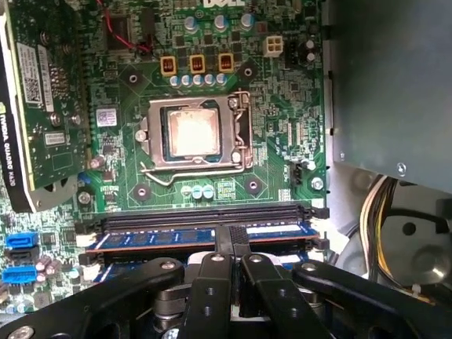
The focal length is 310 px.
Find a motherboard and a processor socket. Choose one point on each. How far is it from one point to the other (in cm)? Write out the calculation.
Motherboard: pixel (160, 91), depth ≈ 20.3 cm
Processor socket: pixel (198, 134), depth ≈ 20.1 cm
Gap across the image ≈ 3.8 cm
Depth gap = 20.3 - 20.1 = 0.2 cm
Distance = sqrt(gap across the image^2 + depth gap^2) = sqrt(3.8^2 + 0.2^2) = 3.8 cm
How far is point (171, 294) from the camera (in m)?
0.108
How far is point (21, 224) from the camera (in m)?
0.210
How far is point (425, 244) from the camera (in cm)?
22.6
